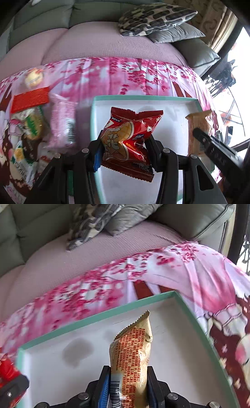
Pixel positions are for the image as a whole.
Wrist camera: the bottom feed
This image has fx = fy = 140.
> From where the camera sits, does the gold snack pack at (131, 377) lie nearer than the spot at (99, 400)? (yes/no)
No.
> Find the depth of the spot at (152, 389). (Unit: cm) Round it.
8
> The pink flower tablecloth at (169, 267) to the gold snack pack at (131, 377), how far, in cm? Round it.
27
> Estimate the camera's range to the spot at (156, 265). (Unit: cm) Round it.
31
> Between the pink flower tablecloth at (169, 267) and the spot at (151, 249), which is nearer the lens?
pink flower tablecloth at (169, 267)
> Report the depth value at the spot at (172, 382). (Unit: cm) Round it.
15
